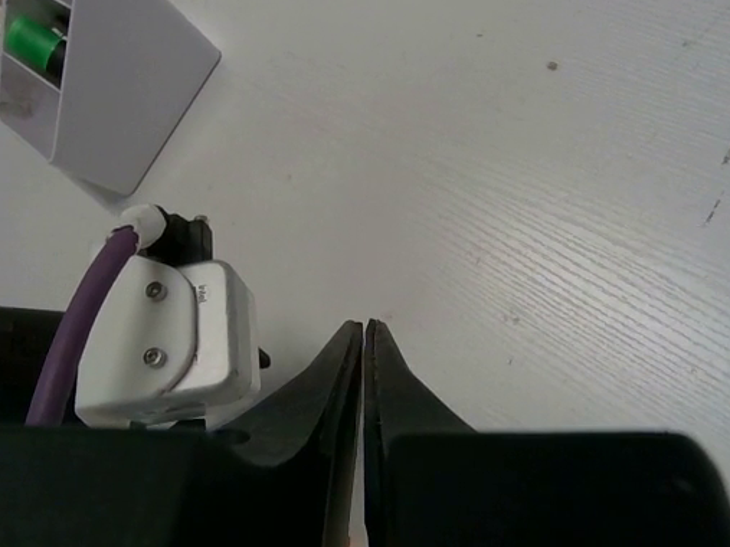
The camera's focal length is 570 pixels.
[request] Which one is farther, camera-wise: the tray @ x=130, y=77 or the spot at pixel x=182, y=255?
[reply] The tray @ x=130, y=77, it's more distant.
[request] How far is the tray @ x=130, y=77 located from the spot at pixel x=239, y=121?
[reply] Looks like 81 mm.
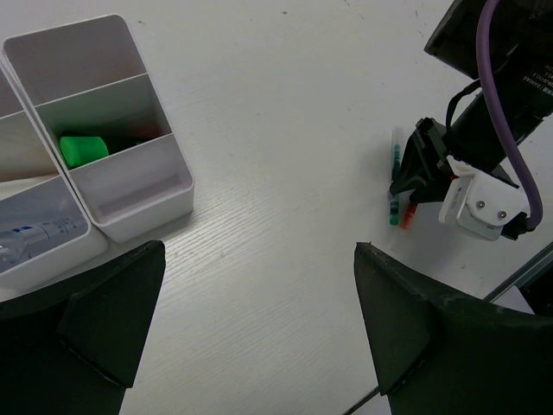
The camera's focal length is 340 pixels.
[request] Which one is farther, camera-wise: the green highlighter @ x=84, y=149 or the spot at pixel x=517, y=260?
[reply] The spot at pixel x=517, y=260, it's more distant.
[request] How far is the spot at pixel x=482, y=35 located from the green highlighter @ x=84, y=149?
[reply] Looks like 323 mm.
